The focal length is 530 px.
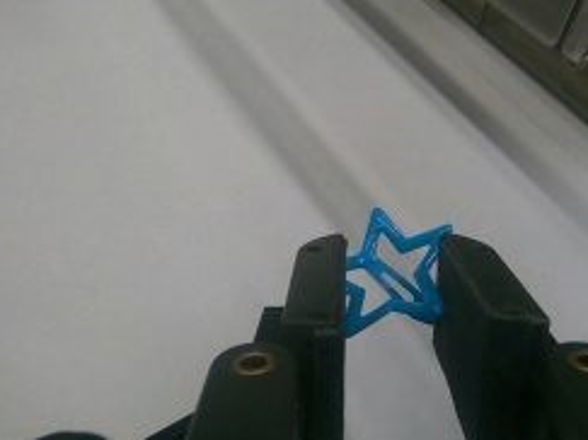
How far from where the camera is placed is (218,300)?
0.542 feet

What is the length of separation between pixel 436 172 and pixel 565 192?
0.152 ft

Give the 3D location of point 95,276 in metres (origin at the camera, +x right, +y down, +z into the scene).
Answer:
(-0.063, 0.018, 0.172)

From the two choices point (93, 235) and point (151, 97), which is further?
point (151, 97)

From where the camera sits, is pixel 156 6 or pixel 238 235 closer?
pixel 238 235

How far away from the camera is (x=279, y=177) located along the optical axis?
0.190 m

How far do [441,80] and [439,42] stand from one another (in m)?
0.024

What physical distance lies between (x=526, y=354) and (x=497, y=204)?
12.2cm

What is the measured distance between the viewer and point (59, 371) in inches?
6.13

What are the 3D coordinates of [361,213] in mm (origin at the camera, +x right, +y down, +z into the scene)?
(24, -2, 181)

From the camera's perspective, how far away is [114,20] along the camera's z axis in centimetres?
24.3

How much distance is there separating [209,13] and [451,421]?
198mm

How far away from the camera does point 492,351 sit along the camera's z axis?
0.223 ft

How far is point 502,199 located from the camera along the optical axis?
0.181 metres

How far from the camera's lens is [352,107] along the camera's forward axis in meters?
0.208

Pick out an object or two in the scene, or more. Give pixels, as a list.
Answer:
- blue star-shaped clip (395, 274)

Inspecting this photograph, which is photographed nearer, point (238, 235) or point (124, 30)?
point (238, 235)

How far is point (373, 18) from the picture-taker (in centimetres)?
23.8
